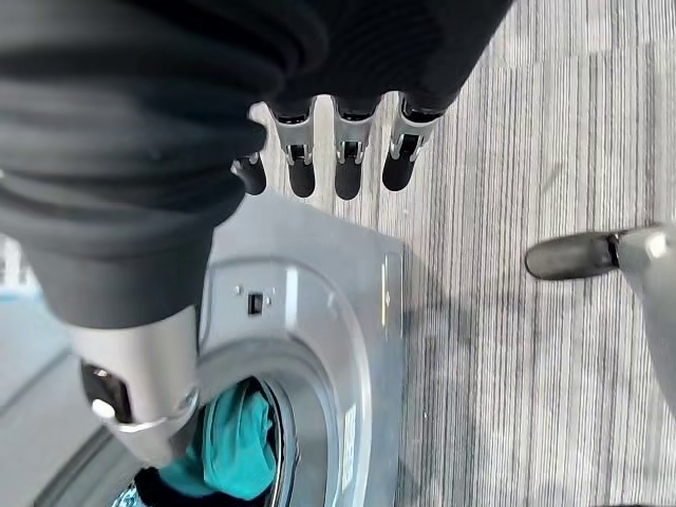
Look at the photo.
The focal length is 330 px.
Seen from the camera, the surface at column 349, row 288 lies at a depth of 0.380 m.
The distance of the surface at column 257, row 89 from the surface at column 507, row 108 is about 0.602 m.
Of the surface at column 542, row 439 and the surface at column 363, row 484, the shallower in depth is the surface at column 363, row 484.
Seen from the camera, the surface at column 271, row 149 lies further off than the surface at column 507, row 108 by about 0.180 m.
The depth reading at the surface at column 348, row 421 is 0.396 m.
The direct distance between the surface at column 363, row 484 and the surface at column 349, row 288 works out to 0.257 m.
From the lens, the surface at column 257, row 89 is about 0.060 m away.
